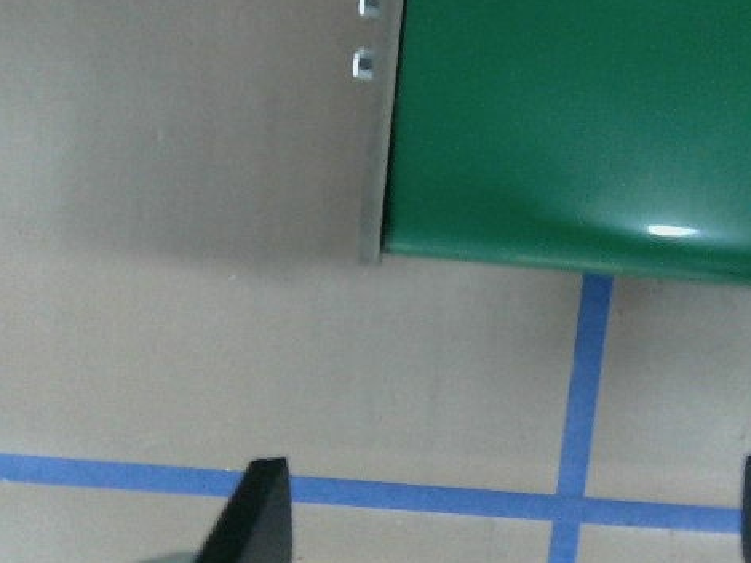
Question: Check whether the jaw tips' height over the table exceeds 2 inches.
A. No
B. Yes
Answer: B

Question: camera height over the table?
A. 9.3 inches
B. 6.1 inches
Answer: A

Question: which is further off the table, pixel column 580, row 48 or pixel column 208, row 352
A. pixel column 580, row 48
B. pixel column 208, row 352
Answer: A

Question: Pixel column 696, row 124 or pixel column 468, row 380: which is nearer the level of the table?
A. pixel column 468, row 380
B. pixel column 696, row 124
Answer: A

